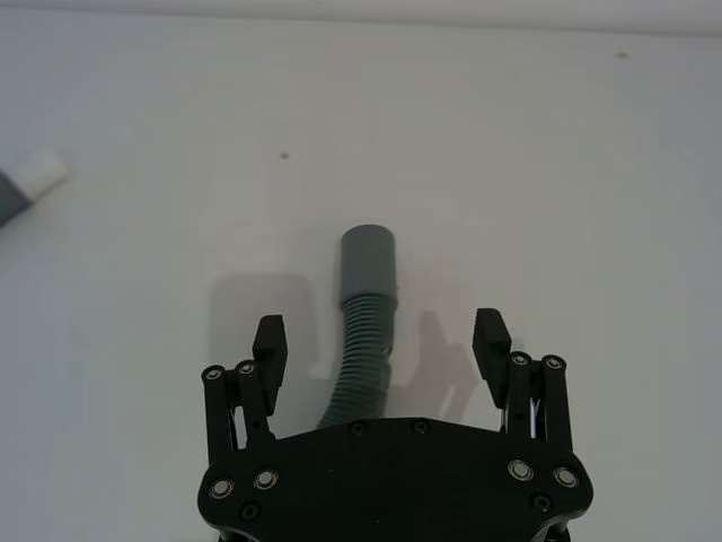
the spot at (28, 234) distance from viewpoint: 24.7 cm.
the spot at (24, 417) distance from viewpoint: 19.5 cm.
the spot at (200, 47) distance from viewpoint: 33.4 cm.
